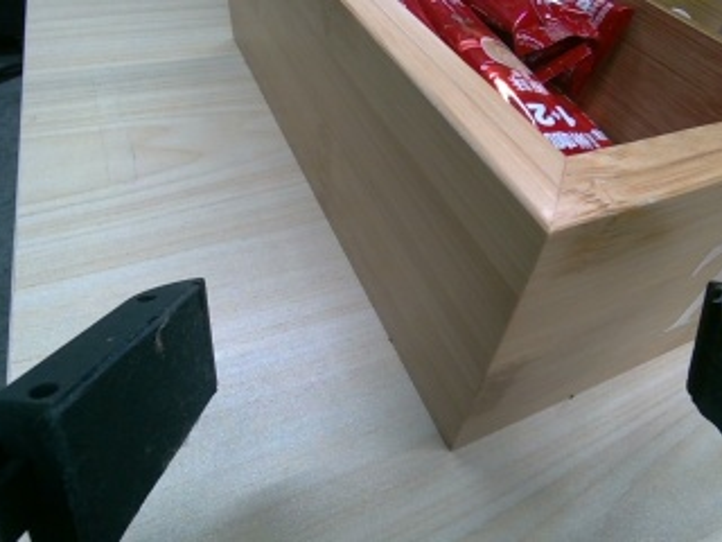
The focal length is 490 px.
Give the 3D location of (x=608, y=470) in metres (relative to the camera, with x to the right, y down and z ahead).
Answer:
(0.060, 0.048, 0.113)

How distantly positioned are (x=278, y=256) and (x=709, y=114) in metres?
0.124

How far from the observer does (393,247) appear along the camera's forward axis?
0.116m

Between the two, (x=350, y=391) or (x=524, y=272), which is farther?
(x=350, y=391)

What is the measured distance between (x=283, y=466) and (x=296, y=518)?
12 mm

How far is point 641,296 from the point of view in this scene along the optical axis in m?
0.092

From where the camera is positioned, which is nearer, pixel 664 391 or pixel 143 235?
pixel 664 391

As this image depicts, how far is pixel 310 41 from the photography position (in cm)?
13.6

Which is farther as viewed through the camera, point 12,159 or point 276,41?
point 12,159

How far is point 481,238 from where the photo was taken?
0.078 m

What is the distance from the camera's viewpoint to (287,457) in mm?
115

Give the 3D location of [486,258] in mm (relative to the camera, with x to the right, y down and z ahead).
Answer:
(20, -2, 78)

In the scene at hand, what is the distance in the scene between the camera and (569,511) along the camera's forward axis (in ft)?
0.351

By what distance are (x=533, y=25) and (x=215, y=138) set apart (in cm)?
12.5

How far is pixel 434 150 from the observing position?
8.5cm

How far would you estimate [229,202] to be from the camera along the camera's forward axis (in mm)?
173

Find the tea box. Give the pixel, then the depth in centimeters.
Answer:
(560, 215), 6.3 centimeters

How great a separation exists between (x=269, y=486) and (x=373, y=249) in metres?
0.062
